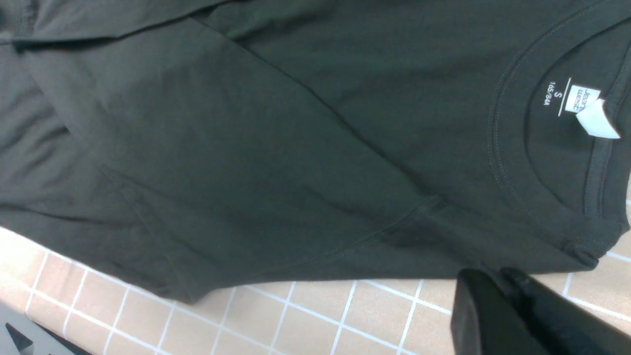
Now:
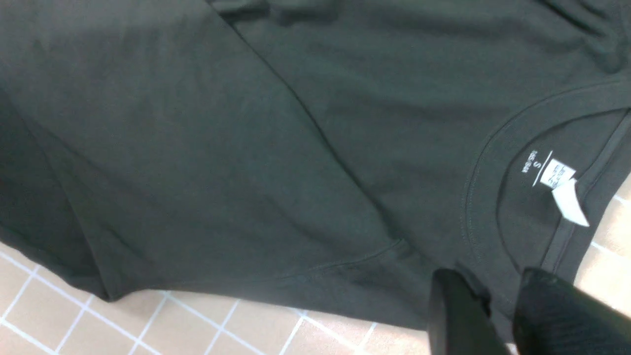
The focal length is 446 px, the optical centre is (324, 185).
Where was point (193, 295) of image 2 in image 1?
[260, 285]
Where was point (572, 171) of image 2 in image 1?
[597, 92]
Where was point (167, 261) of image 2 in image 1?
[231, 260]
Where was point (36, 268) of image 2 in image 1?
[131, 287]
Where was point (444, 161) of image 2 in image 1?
[462, 114]
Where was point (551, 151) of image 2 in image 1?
[569, 77]
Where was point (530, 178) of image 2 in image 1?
[553, 109]
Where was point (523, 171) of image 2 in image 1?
[545, 104]
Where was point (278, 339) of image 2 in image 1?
[340, 312]
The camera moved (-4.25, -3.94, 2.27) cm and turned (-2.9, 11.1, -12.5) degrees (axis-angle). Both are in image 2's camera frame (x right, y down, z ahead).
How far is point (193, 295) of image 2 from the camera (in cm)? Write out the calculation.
Match in image 1: (260, 285)
Lens distortion: small
Without the rotation = (260, 285) rotated by (2.9, -11.1, 12.5) degrees = (151, 240)
Shift in y = 240 - 295 = -55 px
Pixels from centre = 240 - 185 = 55 px
Depth = (focal length * move down - pixels from centre * move ahead) / shift = (446 * (-3.94) - 55 * 2.27) / (-55) = (-1757.24 - 124.85) / (-55) = -1882.09 / (-55) = 34.2 cm
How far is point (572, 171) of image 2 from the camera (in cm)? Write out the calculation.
Match in image 1: (597, 92)
Lens distortion: small
Without the rotation = (597, 92) rotated by (2.9, -11.1, 12.5) degrees = (506, 126)
Shift in x = 506 - 572 = -66 px
Pixels from centre = 506 - 324 = 182 px
Depth = (focal length * move right - pixels from centre * move ahead) / shift = (446 * (-4.25) - 182 * 2.27) / (-66) = (-1895.5 - 413.14) / (-66) = -2308.64 / (-66) = 35.0 cm
